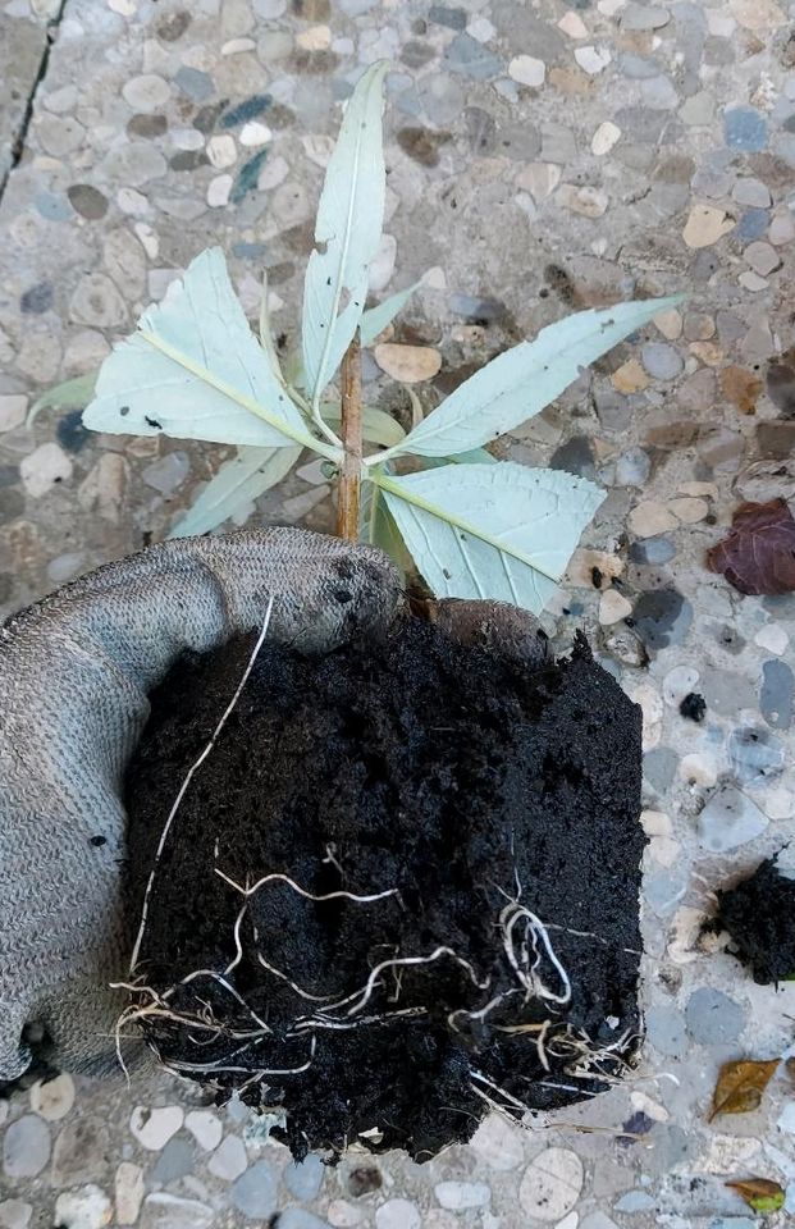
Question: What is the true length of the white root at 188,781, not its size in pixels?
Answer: 2.6 inches.

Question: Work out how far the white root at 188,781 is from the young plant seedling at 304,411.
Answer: 3.1 inches.

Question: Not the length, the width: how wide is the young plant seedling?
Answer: 3.6 inches.

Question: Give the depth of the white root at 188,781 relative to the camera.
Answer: 9.6 inches.

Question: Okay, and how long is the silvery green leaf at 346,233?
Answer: 2.4 inches.

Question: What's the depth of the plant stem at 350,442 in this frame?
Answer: 11.1 inches.

